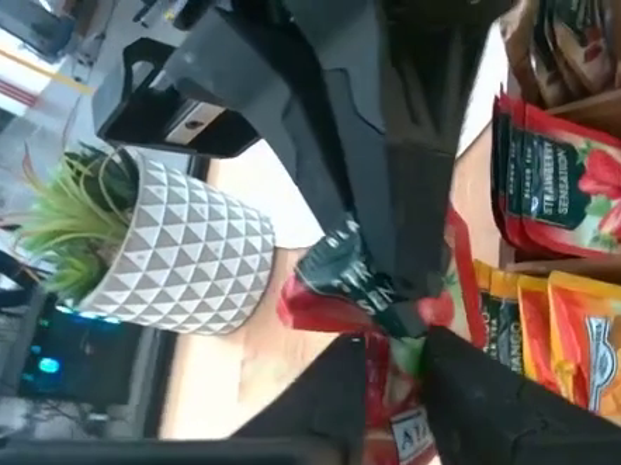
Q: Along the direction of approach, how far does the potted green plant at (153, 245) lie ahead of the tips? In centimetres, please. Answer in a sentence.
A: In the gripper's forward direction, the gap from the tips to the potted green plant at (153, 245) measures 21 centimetres.
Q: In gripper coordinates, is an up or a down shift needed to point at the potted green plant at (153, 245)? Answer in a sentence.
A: In the tool frame, pointing straight at the potted green plant at (153, 245) requires the gripper to move down.
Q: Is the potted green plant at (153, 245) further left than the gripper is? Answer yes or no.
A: yes
